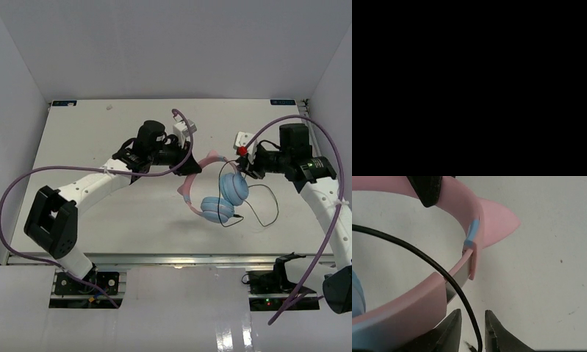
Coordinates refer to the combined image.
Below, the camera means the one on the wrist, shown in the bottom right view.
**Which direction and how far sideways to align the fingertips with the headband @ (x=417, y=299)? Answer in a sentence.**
The side-to-side move that centers the gripper on the headband @ (x=417, y=299) is 1.8 centimeters left.

